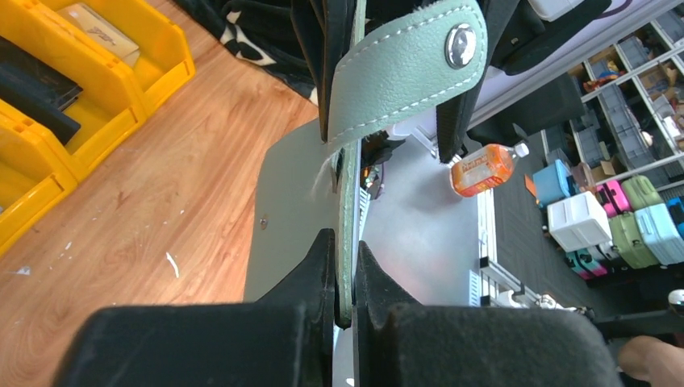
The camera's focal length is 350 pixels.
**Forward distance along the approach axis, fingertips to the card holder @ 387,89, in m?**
0.010 m along the approach axis.

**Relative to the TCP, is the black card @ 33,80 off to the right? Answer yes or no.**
no

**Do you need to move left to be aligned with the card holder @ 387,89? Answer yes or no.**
no

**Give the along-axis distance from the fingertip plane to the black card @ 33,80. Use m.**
0.260 m from the fingertips.

